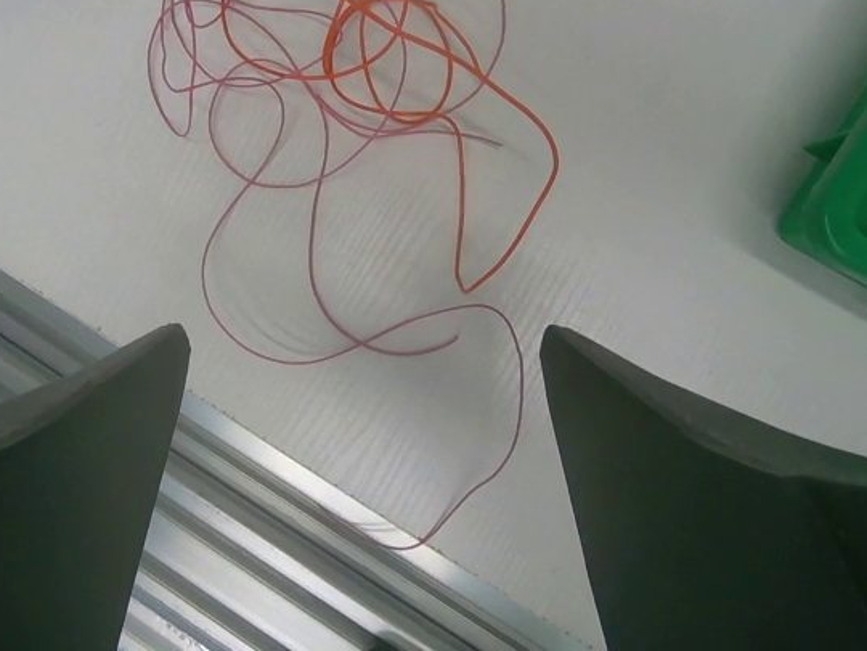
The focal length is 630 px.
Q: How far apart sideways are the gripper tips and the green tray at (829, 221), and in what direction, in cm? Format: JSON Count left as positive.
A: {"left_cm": -16.4}
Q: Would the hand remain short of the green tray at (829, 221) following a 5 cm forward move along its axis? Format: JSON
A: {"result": true}
